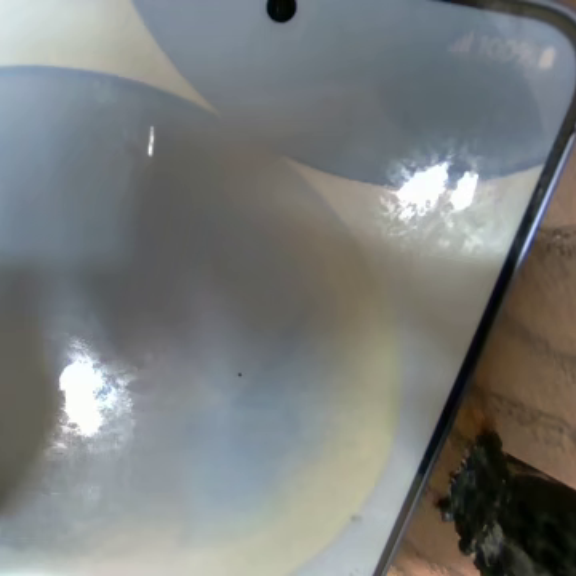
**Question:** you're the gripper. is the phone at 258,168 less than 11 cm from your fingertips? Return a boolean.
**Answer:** true

